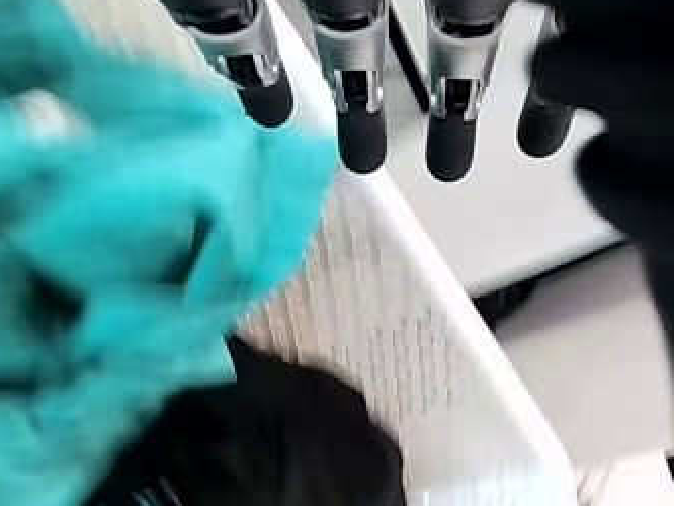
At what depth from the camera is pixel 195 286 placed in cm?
24.2

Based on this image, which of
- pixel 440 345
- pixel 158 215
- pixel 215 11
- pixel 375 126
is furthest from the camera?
pixel 440 345

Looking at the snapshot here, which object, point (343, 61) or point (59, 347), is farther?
point (59, 347)

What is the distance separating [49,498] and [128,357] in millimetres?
49

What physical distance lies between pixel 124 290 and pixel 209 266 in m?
0.029

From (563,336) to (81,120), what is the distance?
471 mm

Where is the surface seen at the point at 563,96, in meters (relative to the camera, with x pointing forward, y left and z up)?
(0.062, -0.023, 0.016)

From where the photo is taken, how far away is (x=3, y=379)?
0.695 ft

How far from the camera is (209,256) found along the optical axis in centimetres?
24.2

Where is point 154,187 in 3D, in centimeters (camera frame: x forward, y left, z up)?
(22.5, 6.0, 2.2)

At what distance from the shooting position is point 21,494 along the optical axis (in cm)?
20.8

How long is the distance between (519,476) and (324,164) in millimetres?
192

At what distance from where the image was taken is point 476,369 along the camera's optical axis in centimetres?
30.9

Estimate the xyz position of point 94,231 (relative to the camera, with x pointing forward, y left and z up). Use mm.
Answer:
(221, 78, 7)

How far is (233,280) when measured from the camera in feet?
0.822

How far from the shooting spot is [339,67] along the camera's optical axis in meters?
0.143

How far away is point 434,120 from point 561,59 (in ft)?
0.320

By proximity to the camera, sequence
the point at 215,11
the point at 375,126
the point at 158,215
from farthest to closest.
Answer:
the point at 158,215 > the point at 375,126 > the point at 215,11

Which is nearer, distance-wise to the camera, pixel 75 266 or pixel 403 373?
pixel 75 266

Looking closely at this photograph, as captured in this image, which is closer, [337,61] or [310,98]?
[337,61]

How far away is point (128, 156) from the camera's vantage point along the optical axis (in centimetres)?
22.4

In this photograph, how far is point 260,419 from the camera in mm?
283

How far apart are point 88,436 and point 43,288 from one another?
5.3cm
